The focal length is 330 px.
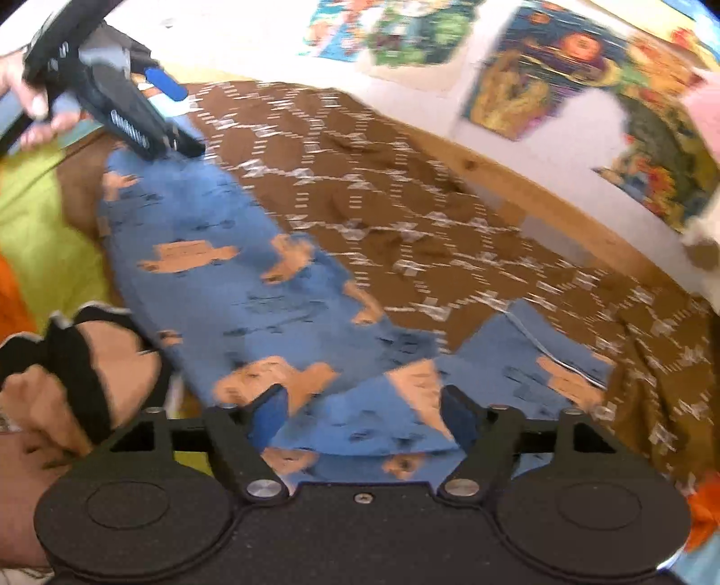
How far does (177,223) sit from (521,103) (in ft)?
2.06

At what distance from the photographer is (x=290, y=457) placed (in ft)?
0.51

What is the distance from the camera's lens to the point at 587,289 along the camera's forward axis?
0.41 metres

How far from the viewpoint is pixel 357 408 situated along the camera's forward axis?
196 millimetres

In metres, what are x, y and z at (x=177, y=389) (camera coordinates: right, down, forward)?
(-0.099, 0.043, 0.156)

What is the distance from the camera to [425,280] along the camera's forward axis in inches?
13.90

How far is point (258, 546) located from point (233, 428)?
4.1cm

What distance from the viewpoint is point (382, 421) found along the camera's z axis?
0.19m

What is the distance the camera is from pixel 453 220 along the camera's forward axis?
49.5 centimetres

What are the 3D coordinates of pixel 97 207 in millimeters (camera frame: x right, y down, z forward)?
(-248, -95, 229)

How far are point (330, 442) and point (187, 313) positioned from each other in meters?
0.14

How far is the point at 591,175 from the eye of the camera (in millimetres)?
484

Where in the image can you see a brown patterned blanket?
[405,189]

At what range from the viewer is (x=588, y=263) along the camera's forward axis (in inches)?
18.70

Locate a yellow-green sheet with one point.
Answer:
(40, 216)

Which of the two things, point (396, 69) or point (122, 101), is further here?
point (396, 69)

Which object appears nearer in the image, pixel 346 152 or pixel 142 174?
pixel 142 174

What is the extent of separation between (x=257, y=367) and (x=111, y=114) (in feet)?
0.60

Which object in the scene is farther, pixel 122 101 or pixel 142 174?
pixel 142 174
